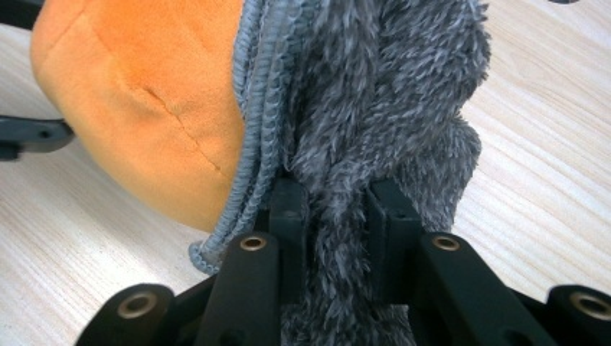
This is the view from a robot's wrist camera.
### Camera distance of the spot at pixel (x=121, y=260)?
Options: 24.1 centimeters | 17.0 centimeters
17.0 centimeters

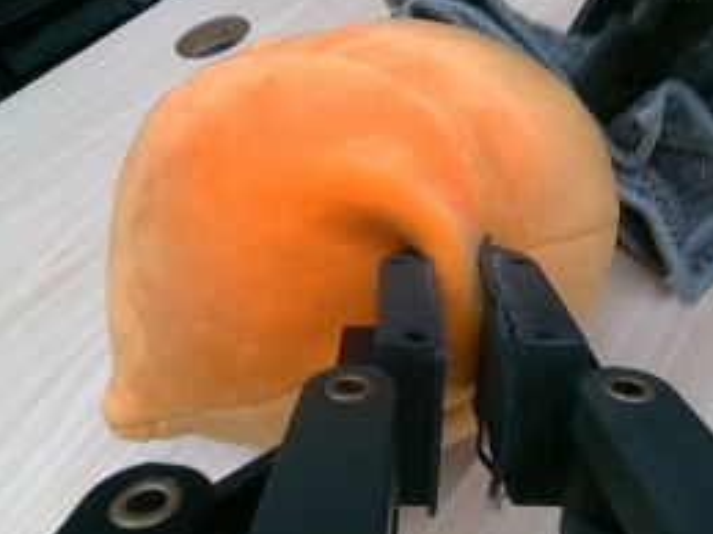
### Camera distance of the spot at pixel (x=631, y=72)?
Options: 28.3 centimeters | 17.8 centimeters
17.8 centimeters

